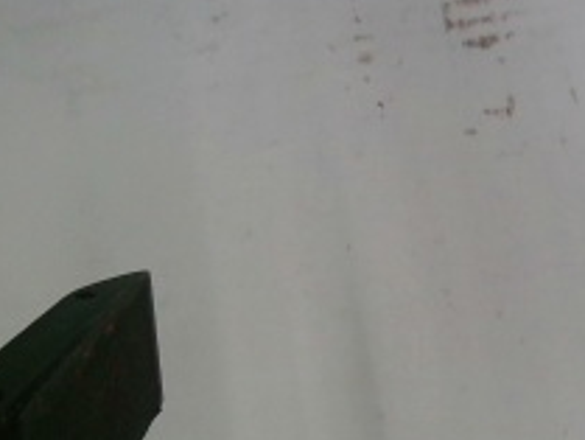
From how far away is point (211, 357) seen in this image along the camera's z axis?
0.246 metres

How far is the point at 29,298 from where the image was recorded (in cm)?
25.6

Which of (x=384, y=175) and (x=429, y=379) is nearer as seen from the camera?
(x=429, y=379)

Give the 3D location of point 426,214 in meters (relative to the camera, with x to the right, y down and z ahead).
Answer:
(0.058, -0.002, 0.257)

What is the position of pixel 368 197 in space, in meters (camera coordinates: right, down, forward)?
(0.033, -0.009, 0.260)

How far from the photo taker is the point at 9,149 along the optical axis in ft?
0.892

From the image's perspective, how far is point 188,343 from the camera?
24.8 centimetres

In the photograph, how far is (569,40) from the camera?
27.5 cm

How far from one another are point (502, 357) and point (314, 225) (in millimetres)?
95

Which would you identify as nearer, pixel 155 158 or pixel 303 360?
pixel 303 360

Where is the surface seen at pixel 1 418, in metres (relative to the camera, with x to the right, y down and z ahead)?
(-0.029, 0.020, 0.063)

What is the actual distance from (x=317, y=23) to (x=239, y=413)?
0.173 m

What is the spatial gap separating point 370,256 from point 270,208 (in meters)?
0.047

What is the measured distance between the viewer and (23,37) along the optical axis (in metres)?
0.285

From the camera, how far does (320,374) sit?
24.2 cm

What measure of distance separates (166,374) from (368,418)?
8.2 cm

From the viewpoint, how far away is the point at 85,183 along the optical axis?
10.51 inches

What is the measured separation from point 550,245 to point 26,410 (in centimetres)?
23.2

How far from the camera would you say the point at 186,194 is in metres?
0.264

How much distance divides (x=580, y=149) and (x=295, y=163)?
12.6cm
